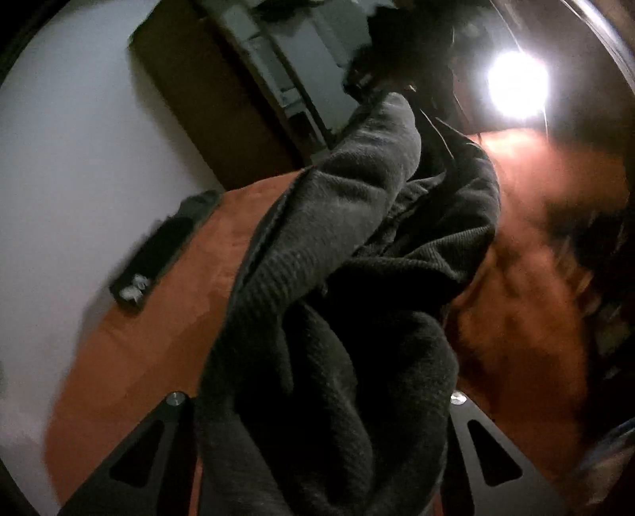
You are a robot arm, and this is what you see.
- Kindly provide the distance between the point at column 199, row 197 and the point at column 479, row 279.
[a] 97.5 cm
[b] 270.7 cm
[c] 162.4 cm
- [a] 97.5 cm
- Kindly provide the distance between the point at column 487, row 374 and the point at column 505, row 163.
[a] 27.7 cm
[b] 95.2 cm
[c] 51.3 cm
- [c] 51.3 cm
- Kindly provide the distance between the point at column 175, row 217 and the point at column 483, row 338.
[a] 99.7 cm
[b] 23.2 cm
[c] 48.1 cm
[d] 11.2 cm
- [a] 99.7 cm
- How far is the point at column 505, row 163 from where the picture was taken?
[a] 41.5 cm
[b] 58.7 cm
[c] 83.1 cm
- [a] 41.5 cm
